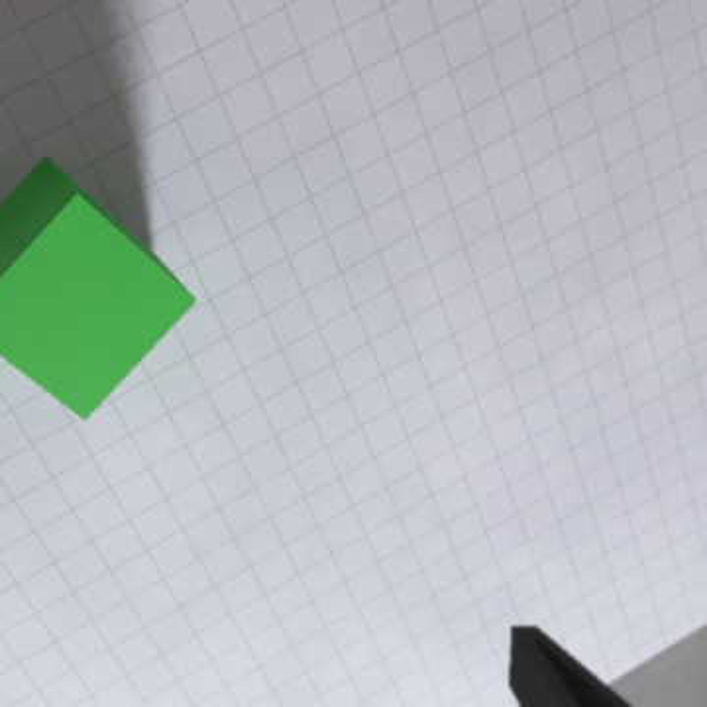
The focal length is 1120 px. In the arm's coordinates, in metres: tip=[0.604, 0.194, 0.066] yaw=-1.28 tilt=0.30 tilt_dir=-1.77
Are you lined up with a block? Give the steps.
Block: pixel (63, 289)
Spot straight below the gripper: (27, 334)
Offset right in the picture: about 0.008 m
Offset up in the picture: about 0.008 m
Picture right, in the arm's axes = (cos(yaw), sin(yaw)) = (cos(-1.28), sin(-1.28)) = (0.287, -0.958)
Picture up, in the arm's axes = (-sin(yaw), cos(yaw)) = (0.958, 0.287)
Move = offset right * picture right + offset up * picture up = 0.008 * (0.287, -0.958) + 0.008 * (0.958, 0.287) = (0.010, -0.005) m
New position = tip + move = (0.604, 0.194) + (0.010, -0.005) = (0.614, 0.189) m
Distance to move = sqrt(0.010^2 + (-0.005)^2) = 0.011 m
Lined up (within 0.02 m)? 0.011 < 0.02, so yes
